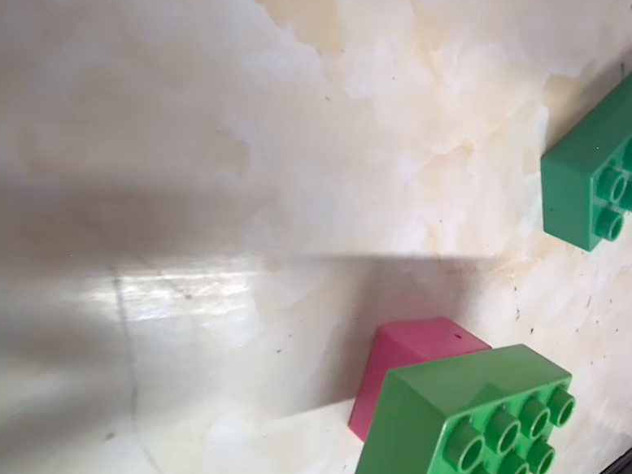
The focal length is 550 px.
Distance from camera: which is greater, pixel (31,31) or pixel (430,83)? Pixel (430,83).
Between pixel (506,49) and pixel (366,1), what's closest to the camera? Pixel (366,1).
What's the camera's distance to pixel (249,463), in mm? 133 millimeters.
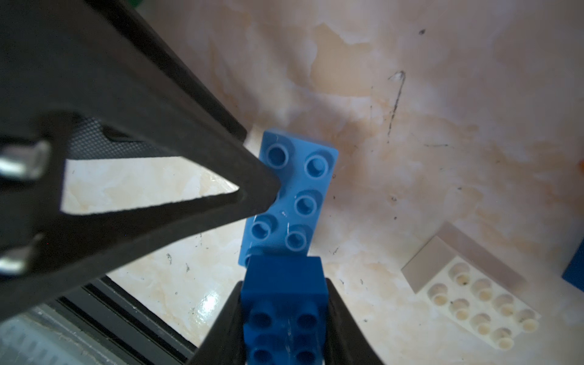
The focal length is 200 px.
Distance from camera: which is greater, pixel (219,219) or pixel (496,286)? Pixel (496,286).
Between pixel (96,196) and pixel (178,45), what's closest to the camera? Pixel (178,45).
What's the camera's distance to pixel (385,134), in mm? 116 millimeters.
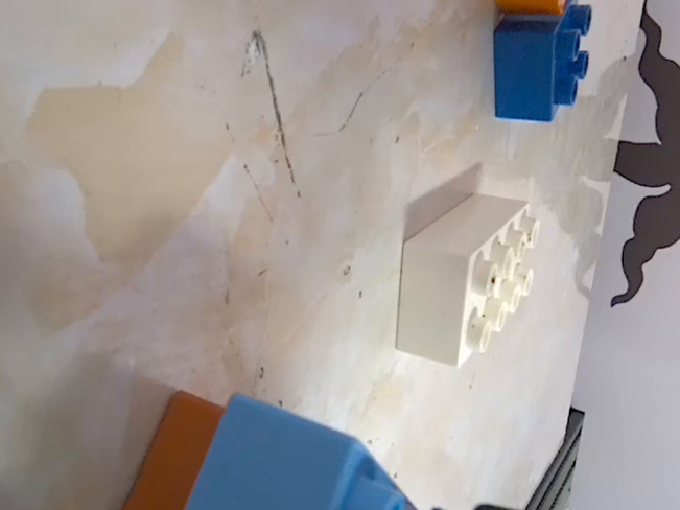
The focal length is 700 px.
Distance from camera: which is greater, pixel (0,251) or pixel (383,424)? Pixel (383,424).
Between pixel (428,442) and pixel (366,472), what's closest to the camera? Pixel (366,472).
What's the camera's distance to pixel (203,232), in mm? 116 millimeters.
